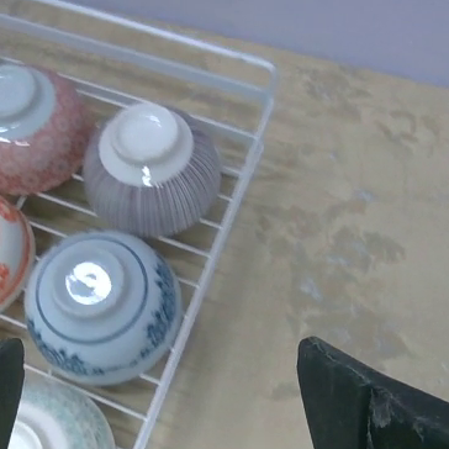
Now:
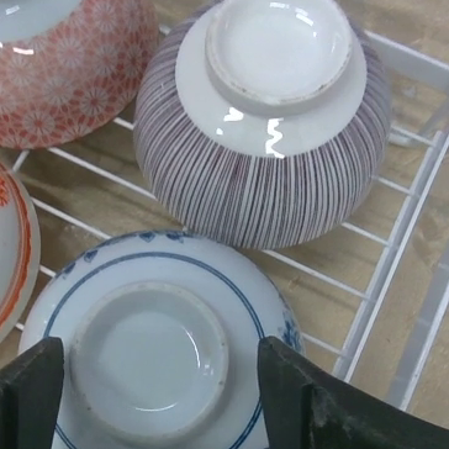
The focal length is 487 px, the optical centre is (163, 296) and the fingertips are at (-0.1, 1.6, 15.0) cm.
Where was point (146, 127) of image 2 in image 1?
[88, 177]
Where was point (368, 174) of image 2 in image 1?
[203, 193]
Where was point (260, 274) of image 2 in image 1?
[149, 247]
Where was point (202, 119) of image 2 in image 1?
[113, 170]
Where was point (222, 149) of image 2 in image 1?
[123, 184]
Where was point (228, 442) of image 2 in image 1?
[131, 318]
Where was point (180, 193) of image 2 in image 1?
[107, 208]
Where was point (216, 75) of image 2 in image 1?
[115, 149]
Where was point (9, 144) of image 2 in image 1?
[14, 193]
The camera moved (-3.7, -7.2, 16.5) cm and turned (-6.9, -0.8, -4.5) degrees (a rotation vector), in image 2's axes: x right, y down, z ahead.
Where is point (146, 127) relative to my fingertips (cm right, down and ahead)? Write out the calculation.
Match in image 1: (88, 177)
Lens distortion: small
Corrected for the turn = (88, 177) rotated by (6.9, 0.8, 4.5) degrees = (104, 107)
Parallax in x = 104 - 146 = -42 px
Pixels from centre = 104 - 163 = -59 px
Depth = (focal length * move right - pixels from centre * move ahead) / parallax = (487 * (-3.7) - (-59) * 16.5) / (-42) = (-1801.9 - (-973.5)) / (-42) = -828.4 / (-42) = 19.7 cm
Right of the camera = (x - centre x) * depth / focal length = (146 - 163) * 19.7 / 487 = -0.7 cm
Down from the camera = (y - centre y) * depth / focal length = (127 - 296) * 19.7 / 487 = -6.8 cm
Offset = (right, down, depth) - fingertips = (-0.7, -6.8, 19.7) - (-0.1, 1.6, 15.0) = (-0.6, -8.4, 4.7) cm
Would the fingertips close on that exact spot? no
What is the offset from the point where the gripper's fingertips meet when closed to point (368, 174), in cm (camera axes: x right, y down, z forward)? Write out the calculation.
Match in image 1: (203, 193)
Lens distortion: small
Corrected for the turn = (203, 193) rotated by (6.9, 0.8, 4.5) degrees = (222, 134)
Parallax in x = 222 - 368 = -146 px
Pixels from centre = 222 - 163 = 59 px
Depth = (focal length * move right - pixels from centre * move ahead) / parallax = (487 * (-3.7) - 59 * 16.5) / (-146) = (-1801.9 - 973.5) / (-146) = -2775.4 / (-146) = 19.0 cm
Right of the camera = (x - centre x) * depth / focal length = (368 - 163) * 19.0 / 487 = 8.0 cm
Down from the camera = (y - centre y) * depth / focal length = (174 - 296) * 19.0 / 487 = -4.8 cm
Offset = (right, down, depth) - fingertips = (8.0, -4.8, 19.0) - (-0.1, 1.6, 15.0) = (8.1, -6.4, 4.0) cm
Would the fingertips close on that exact spot? no
